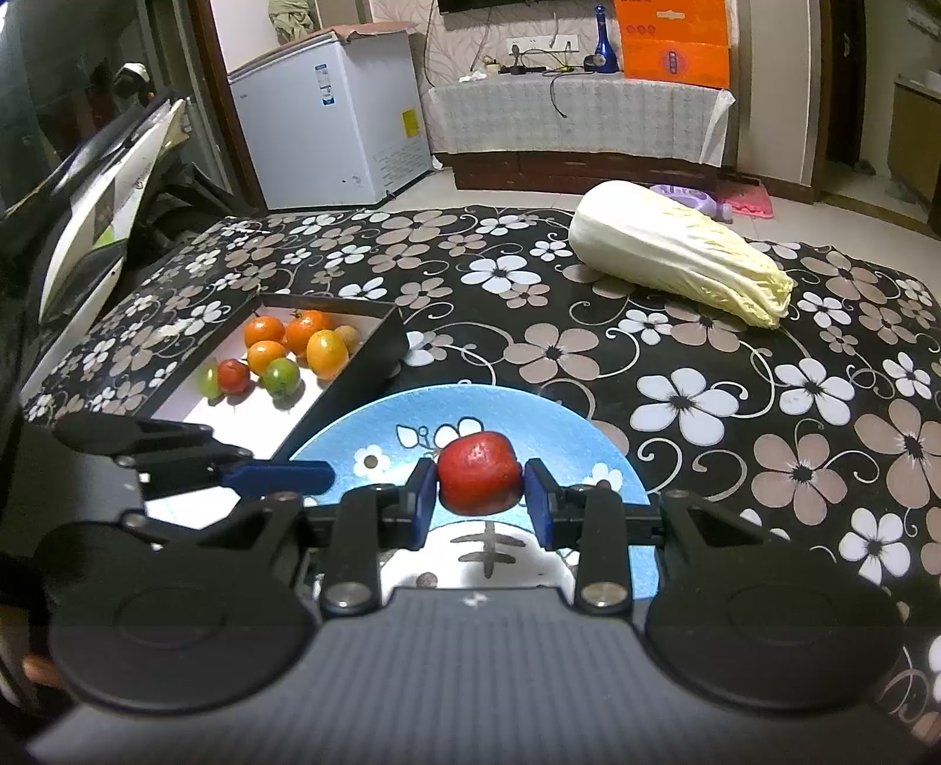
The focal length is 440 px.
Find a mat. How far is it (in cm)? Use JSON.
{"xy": [530, 412], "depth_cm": 24.6}
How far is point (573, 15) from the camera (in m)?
1.478
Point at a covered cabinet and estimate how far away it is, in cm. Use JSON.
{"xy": [576, 112], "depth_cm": 145.7}
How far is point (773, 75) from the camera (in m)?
1.241
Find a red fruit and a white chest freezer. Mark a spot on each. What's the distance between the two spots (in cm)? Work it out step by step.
Red fruit: pixel (479, 478), depth ≈ 13.5 cm
White chest freezer: pixel (329, 117), depth ≈ 165.1 cm
Offset across the image ≈ 130.5 cm
Depth offset = 165.1 - 13.5 = 151.6 cm
Total distance = √(offset across the image² + depth offset²) = √(130.5² + 151.6²) = 200.0 cm
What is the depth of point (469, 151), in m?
1.776
